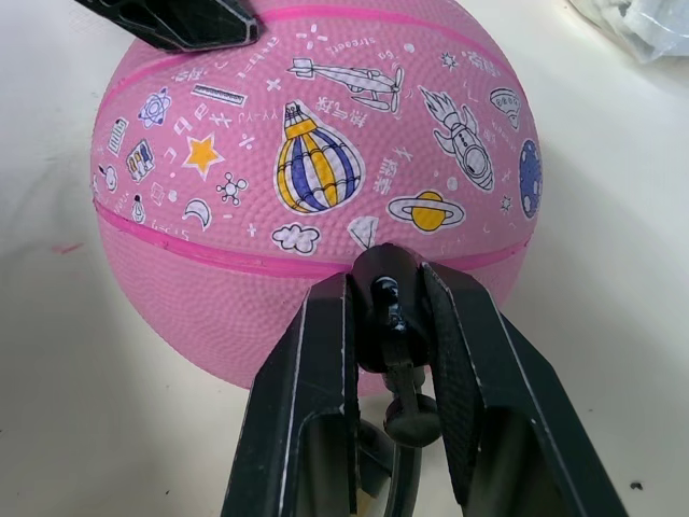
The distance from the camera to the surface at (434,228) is 0.11 m.
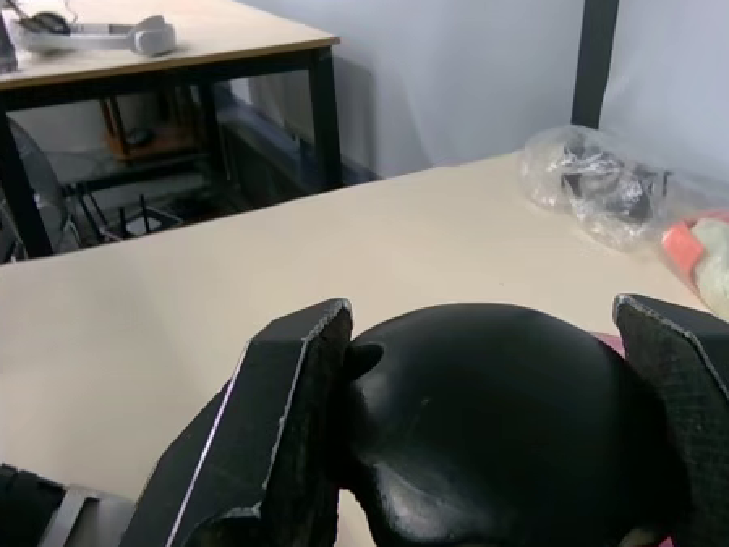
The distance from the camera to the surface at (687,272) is 0.62 m.
